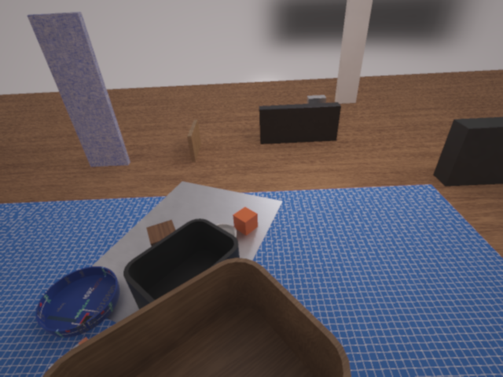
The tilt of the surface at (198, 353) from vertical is 90 degrees.
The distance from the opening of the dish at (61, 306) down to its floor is 2 centimeters.
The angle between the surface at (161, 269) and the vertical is 0 degrees.
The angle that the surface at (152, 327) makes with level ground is 90 degrees.
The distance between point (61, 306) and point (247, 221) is 33 centimeters.
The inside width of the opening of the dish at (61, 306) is 11 centimeters.
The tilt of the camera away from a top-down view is 56 degrees.
